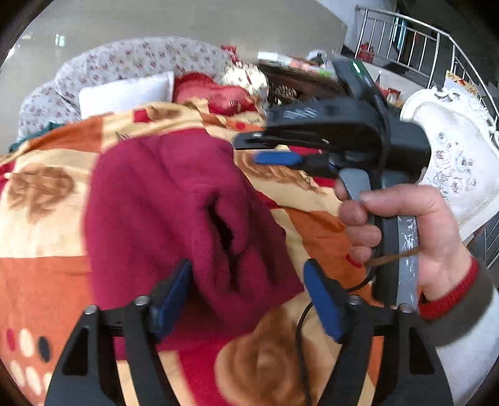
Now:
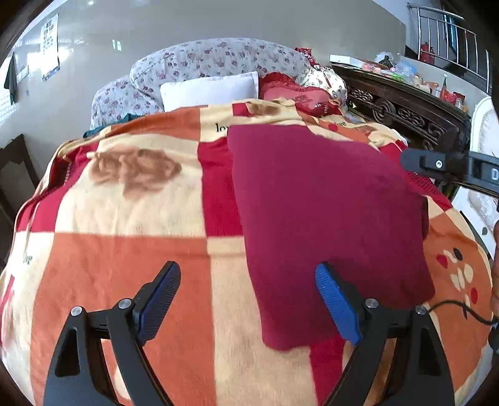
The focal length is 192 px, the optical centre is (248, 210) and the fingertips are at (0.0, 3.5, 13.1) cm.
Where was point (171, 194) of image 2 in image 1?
[61, 215]
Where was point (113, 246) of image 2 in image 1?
[24, 269]
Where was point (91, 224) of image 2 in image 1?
[7, 249]
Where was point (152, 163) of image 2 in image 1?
[53, 183]
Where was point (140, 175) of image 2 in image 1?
[42, 196]
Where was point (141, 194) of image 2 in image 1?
[40, 216]
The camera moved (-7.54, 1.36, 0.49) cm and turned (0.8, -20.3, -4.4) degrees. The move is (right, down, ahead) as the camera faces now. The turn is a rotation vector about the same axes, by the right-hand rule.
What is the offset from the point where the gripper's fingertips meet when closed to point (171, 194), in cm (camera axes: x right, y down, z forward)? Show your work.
In image 1: (61, 215)
Lens distortion: too large to triangulate
Depth by eye ≈ 22.8 cm
Right of the camera ≈ -9.7 cm
Down from the camera ≈ -2.0 cm
From the fingertips = (right, down, depth) − fingertips = (-9.7, -2.0, 22.8) − (0.0, 3.5, 13.1) = (-9.7, -5.5, 9.7) cm
Between the fingers? no
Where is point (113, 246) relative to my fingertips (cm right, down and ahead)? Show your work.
In image 1: (24, 269)
Lens distortion: too large to triangulate
Depth by eye ≈ 18.7 cm
Right of the camera ≈ -16.3 cm
Down from the camera ≈ 4.3 cm
From the fingertips = (right, down, depth) − fingertips = (-16.3, 4.3, 18.7) − (0.0, 3.5, 13.1) = (-16.3, 0.8, 5.6) cm
Between the fingers? no
